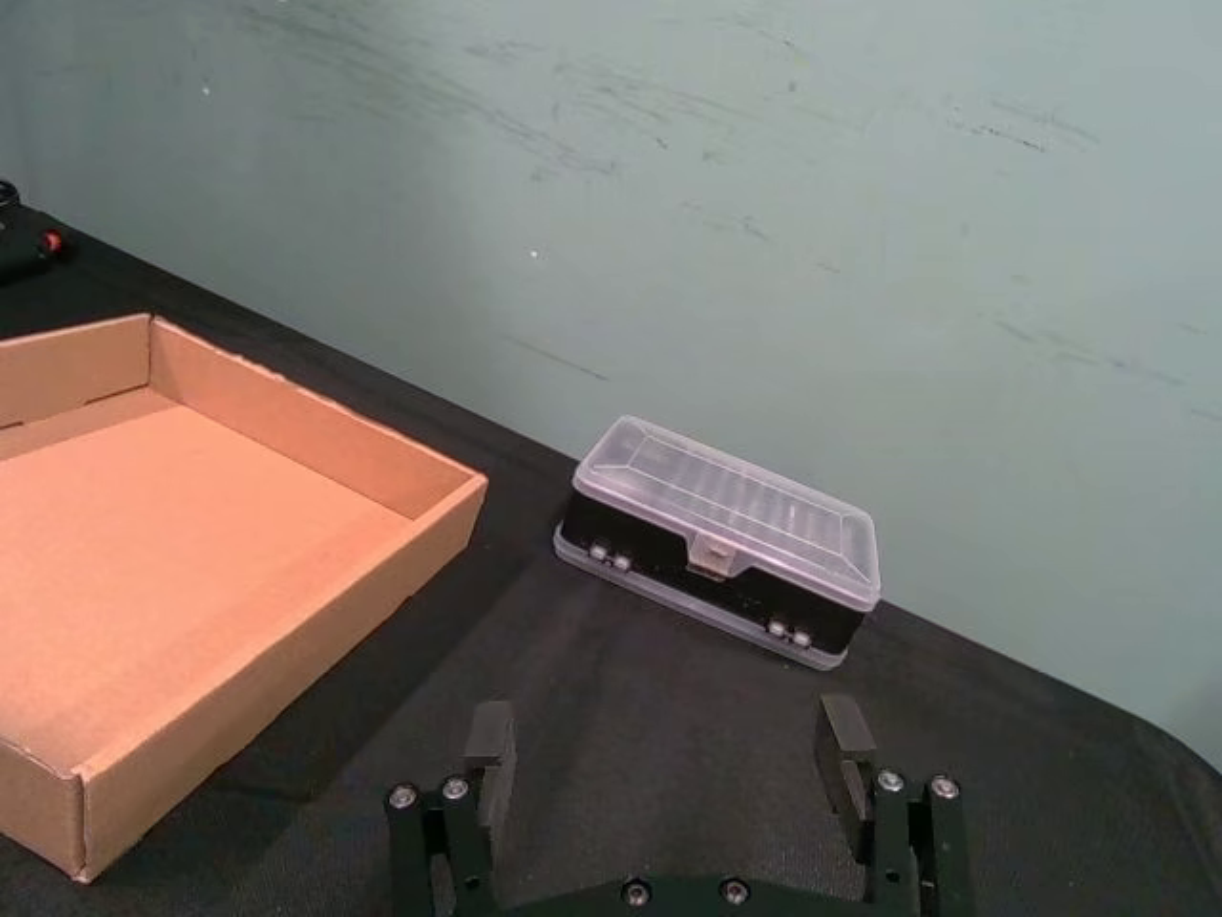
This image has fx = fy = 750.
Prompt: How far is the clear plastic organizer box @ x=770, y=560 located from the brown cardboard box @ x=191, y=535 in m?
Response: around 0.251 m

